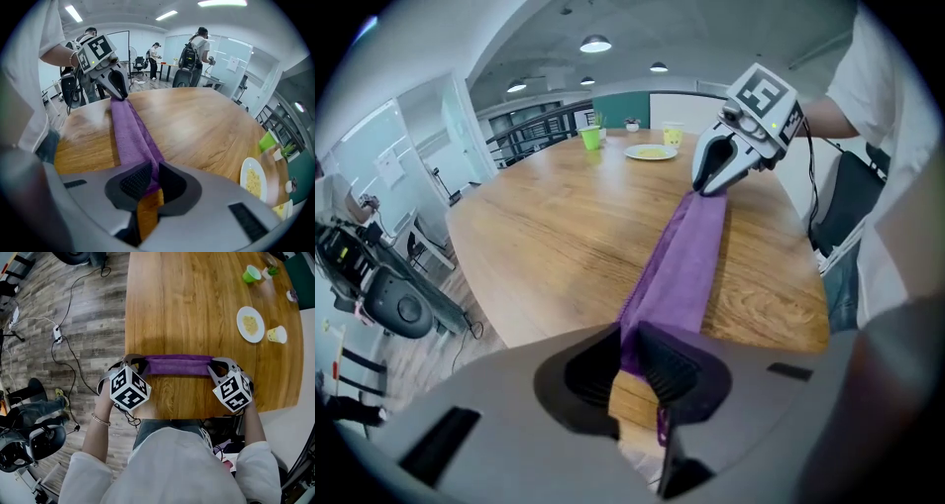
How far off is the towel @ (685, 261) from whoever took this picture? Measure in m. About 0.151 meters.
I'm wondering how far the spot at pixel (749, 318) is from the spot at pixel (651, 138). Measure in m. About 0.682 meters.
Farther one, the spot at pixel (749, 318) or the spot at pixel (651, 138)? The spot at pixel (651, 138).
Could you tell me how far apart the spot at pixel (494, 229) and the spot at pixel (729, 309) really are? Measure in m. About 0.381 meters.
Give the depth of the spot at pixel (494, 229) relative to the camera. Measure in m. About 0.222 meters.
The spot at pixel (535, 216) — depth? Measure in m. About 0.232 meters.
